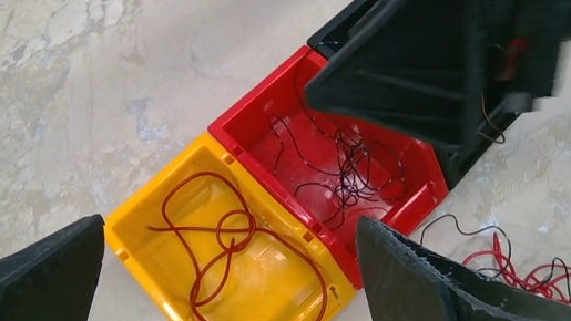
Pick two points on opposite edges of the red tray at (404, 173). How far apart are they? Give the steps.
Actual span ≈ 18.0 cm
Edge pixels: (264, 80), (409, 233)
Span in the image = √((409 − 264)² + (233 − 80)²) = 211 px
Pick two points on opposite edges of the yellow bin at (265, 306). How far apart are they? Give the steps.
Actual span ≈ 11.7 cm
Edge pixels: (170, 320), (283, 208)
Span in the image = √((283 − 170)² + (320 − 208)²) = 159 px
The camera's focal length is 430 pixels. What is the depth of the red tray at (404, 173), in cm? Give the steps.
Depth = focal length × actual span / span in the image = 430 × 18.0 / 211 = 36.7 cm
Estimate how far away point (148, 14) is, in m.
0.511
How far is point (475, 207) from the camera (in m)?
0.404
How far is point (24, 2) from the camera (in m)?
0.532
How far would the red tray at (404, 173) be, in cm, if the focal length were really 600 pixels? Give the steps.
Depth = focal length × actual span / span in the image = 600 × 18.0 / 211 = 51.2 cm
